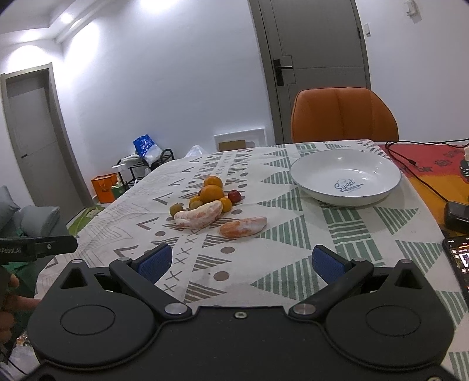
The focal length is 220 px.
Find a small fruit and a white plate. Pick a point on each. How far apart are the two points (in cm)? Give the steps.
Small fruit: pixel (210, 192), depth ≈ 38.5 cm
White plate: pixel (341, 178), depth ≈ 39.6 cm
Offset in the image plane ≈ 25.0 cm
Depth offset = 39.6 − 38.5 = 1.1 cm
Straight-line distance = √(offset in the image plane² + depth offset²) = √(25.0² + 1.1²) = 25.0 cm
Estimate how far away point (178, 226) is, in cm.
36.0
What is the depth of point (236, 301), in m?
0.210
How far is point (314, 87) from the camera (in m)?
1.564
